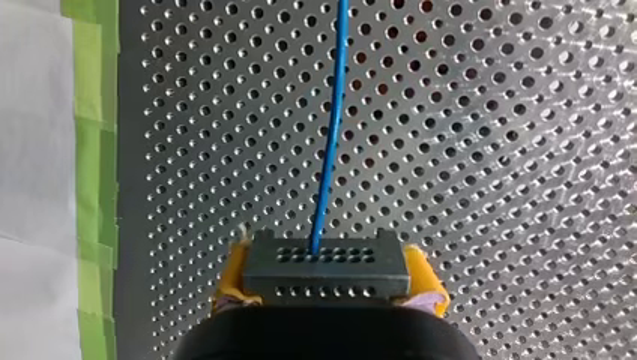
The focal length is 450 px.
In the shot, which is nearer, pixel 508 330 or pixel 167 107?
pixel 167 107

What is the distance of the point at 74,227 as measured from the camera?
1.464 ft

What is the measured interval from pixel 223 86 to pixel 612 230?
0.325 m

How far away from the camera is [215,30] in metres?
0.347

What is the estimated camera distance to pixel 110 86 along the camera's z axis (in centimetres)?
38.0

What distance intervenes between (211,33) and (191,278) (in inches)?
9.14

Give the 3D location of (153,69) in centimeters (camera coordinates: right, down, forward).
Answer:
(-13.5, -10.0, 36.8)

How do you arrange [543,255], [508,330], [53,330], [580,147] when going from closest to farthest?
1. [580,147]
2. [543,255]
3. [508,330]
4. [53,330]

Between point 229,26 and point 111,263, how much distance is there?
0.266 meters

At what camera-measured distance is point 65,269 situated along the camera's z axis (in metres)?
0.470

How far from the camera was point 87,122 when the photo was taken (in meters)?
0.397

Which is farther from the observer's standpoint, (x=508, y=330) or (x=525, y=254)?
(x=508, y=330)

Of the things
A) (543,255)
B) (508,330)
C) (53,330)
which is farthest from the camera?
(53,330)

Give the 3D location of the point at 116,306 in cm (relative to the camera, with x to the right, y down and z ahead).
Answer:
(-21.4, 12.0, 47.6)

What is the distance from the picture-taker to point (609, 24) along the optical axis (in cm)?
29.9

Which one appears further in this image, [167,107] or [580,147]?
[167,107]

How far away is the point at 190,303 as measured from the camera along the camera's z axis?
0.457m

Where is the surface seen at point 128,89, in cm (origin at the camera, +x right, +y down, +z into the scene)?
(-16.0, -8.6, 37.8)

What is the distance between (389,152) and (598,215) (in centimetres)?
16.7

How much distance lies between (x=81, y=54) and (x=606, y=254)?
1.490ft

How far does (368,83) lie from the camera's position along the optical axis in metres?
0.341

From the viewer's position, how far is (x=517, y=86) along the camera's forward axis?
32.4 cm

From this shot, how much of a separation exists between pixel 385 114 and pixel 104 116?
24.0cm
